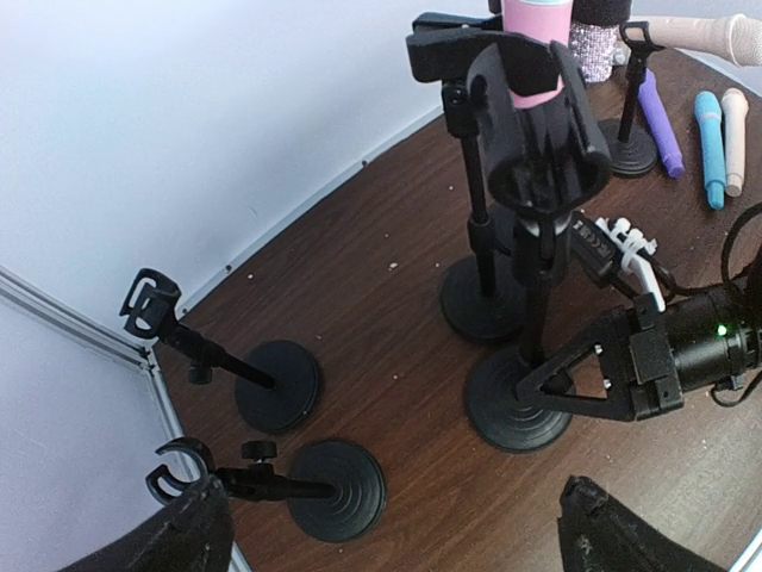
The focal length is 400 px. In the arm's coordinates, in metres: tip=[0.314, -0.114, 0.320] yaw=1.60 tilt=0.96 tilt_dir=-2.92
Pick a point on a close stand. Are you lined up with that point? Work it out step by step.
Close stand: pixel (279, 380)
Where the gripper would land if lowered vertically: (479, 500)
Gap right in the image ~ -0.218 m
Gap up in the image ~ 0.134 m
Image right, in the arm's axes = (cos(yaw), sin(yaw)) = (cos(1.60), sin(1.60)) = (-0.029, 1.000)
Image up, in the arm's axes = (-sin(yaw), cos(yaw)) = (-1.000, -0.029)
Move = gap right * image right + gap up * image up = -0.218 * (-0.029, 1.000) + 0.134 * (-1.000, -0.029) = (-0.128, -0.222) m
Goal = tip + move = (0.314, -0.114) + (-0.128, -0.222) = (0.186, -0.336) m
Distance to move = sqrt((-0.128)**2 + (-0.222)**2) = 0.256 m
Lined up (within 0.02 m)? 0.256 >= 0.02, so no
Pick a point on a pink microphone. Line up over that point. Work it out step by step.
Pink microphone: pixel (543, 20)
Where the gripper would land if lowered vertically: (479, 500)
Gap right in the image ~ 0.075 m
Gap up in the image ~ 0.181 m
Image right, in the arm's axes = (cos(yaw), sin(yaw)) = (cos(1.60), sin(1.60)) = (-0.029, 1.000)
Image up, in the arm's axes = (-sin(yaw), cos(yaw)) = (-1.000, -0.029)
Move = gap right * image right + gap up * image up = 0.075 * (-0.029, 1.000) + 0.181 * (-1.000, -0.029) = (-0.183, 0.070) m
Goal = tip + move = (0.314, -0.114) + (-0.183, 0.070) = (0.131, -0.044) m
Distance to move = sqrt((-0.183)**2 + 0.070**2) = 0.196 m
Lined up before moving (within 0.02 m)? 0.196 >= 0.02, so no
